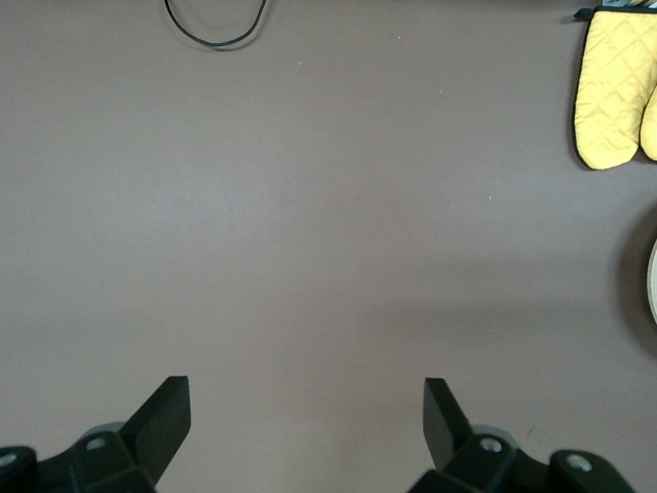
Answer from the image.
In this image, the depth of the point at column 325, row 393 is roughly 63.2cm.
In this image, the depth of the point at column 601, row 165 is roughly 59.9cm.
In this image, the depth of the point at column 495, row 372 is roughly 62.9cm.
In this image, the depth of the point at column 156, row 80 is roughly 60.8cm.
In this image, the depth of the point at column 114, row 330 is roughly 62.9cm.
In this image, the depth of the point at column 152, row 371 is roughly 63.2cm.
